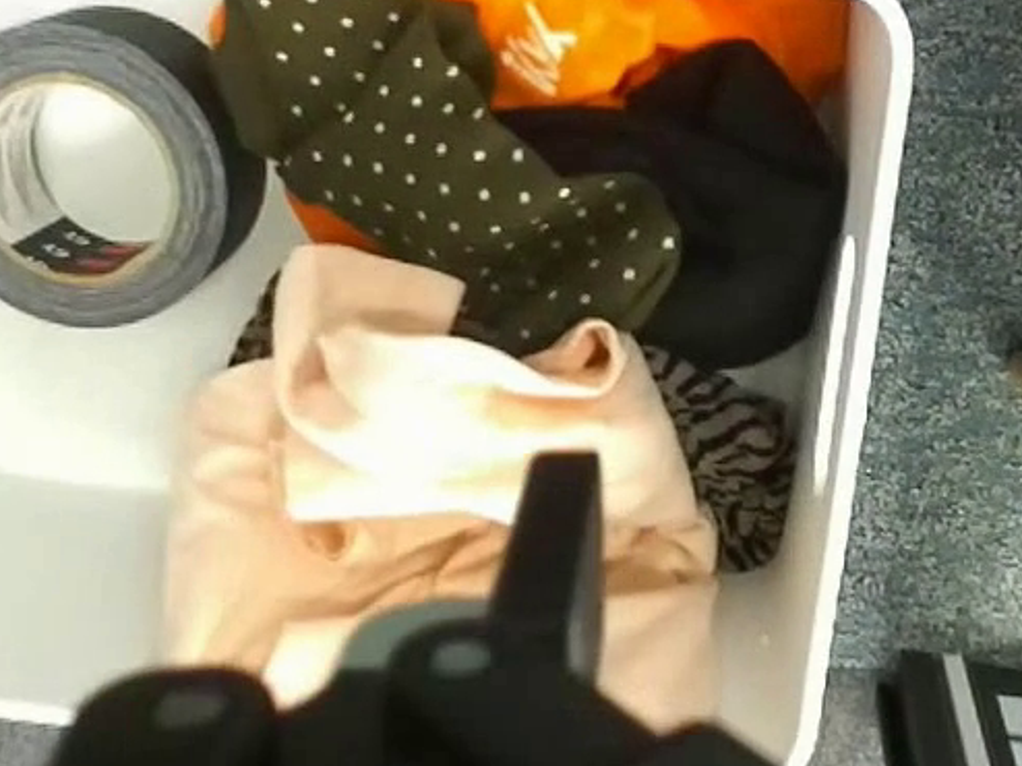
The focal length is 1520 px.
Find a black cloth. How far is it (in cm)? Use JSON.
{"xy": [716, 135], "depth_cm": 55.5}
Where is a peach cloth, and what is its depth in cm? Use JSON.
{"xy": [367, 439], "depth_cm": 55.0}
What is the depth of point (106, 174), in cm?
64.4
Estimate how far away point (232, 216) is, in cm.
59.4
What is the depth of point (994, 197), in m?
1.308
